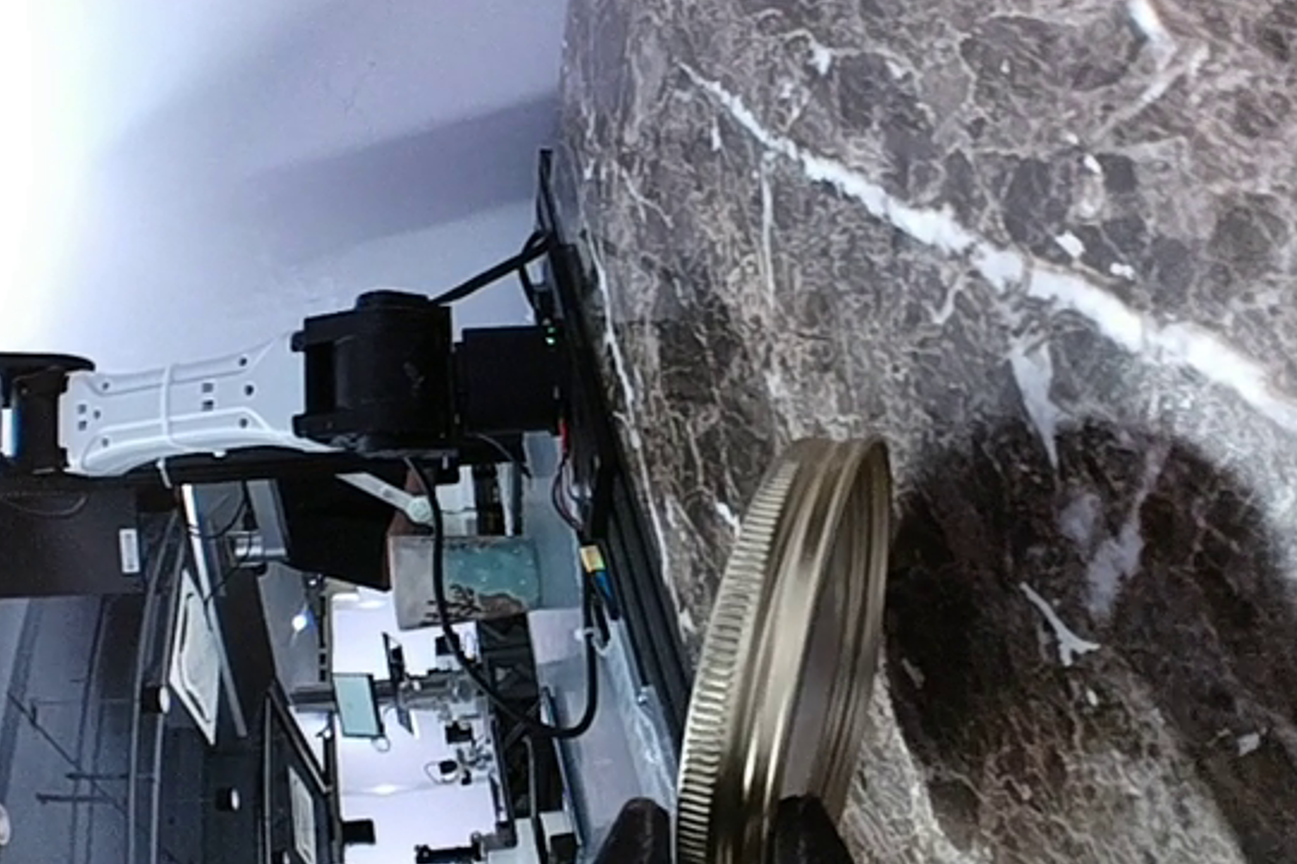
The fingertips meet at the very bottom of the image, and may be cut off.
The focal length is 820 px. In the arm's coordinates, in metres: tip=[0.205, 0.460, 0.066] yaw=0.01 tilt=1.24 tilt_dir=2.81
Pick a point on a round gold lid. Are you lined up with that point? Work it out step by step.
Round gold lid: pixel (795, 628)
Going straight down, the gripper lands at: (1059, 736)
Error right in the picture ≈ -0.003 m
Error up in the picture ≈ 0.026 m
Picture right, in the arm's axes = (cos(yaw), sin(yaw)) = (cos(0.01), sin(0.01)) = (1.000, 0.010)
Picture up, in the arm's axes = (-sin(yaw), cos(yaw)) = (-0.010, 1.000)
Move = error right × picture right + error up × picture up = -0.003 × (1.000, 0.010) + 0.026 × (-0.010, 1.000) = (-0.003, 0.026) m
Target = tip + move = (0.205, 0.460) + (-0.003, 0.026) = (0.202, 0.486) m
Distance to move = √((-0.003)² + 0.026²) = 0.026 m
Lined up (within 0.02 m)? 0.026 ≥ 0.02, so no
